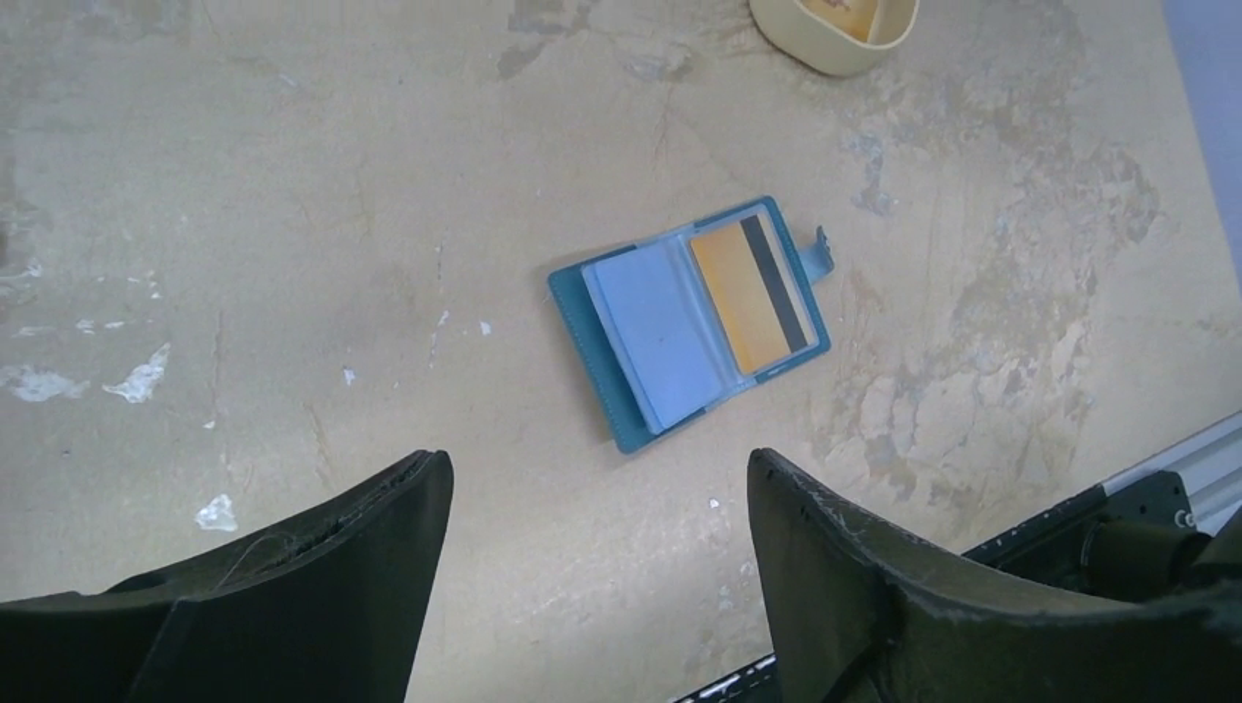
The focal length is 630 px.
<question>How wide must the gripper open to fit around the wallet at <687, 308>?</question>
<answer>10.1 cm</answer>
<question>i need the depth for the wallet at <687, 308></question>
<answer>35.6 cm</answer>
